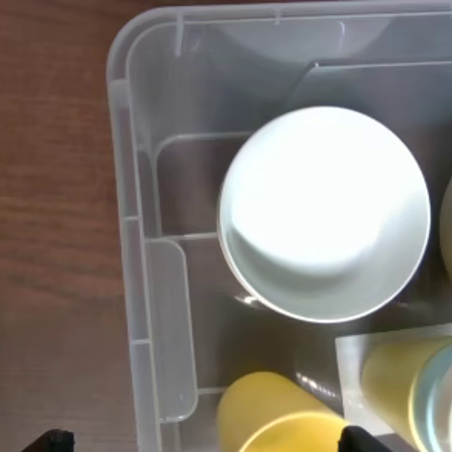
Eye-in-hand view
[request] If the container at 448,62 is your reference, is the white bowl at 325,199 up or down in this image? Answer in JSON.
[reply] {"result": "down"}
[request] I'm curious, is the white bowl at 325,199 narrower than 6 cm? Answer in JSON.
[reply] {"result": false}
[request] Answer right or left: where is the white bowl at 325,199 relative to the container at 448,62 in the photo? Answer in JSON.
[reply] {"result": "left"}
